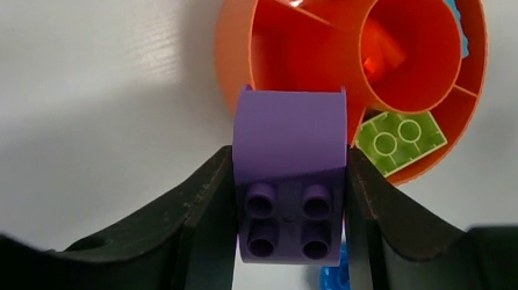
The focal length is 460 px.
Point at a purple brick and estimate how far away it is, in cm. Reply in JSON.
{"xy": [288, 133], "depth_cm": 13.3}
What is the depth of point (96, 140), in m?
0.27
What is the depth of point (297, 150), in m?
0.13
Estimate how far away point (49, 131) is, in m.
0.26
